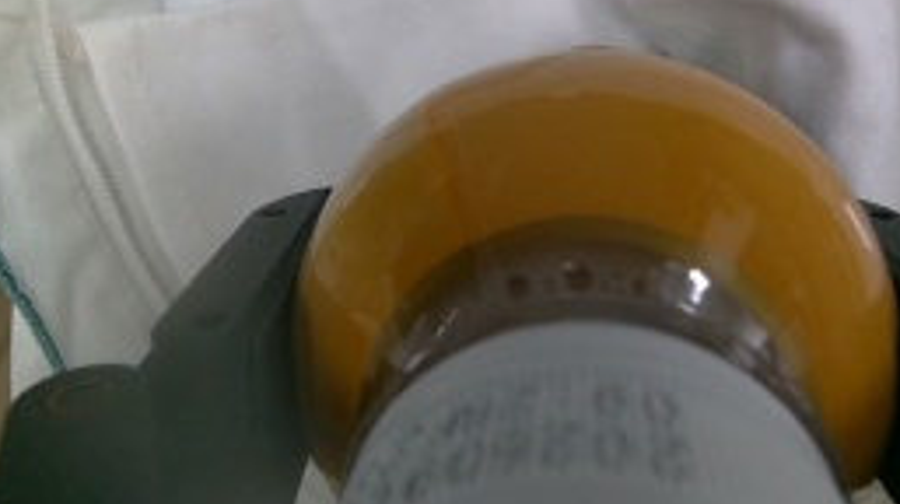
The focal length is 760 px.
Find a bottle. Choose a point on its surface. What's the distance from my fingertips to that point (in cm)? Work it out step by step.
Where the fingertips would meet: pixel (559, 239), depth ≈ 11.2 cm
Bottle: pixel (597, 348), depth ≈ 6.2 cm
Ahead = object depth - fingertip depth = 6.2 - 11.2 = -5.0 cm
Right of the fingertips ≈ -0.1 cm
Down from the fingertips ≈ 0.6 cm
Distance = √(ahead² + right² + down²) = √((-5.0)² + (-0.1)² + 0.6²) = 5.0 cm
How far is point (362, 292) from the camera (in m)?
0.078
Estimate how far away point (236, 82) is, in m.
0.208
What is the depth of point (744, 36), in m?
0.152
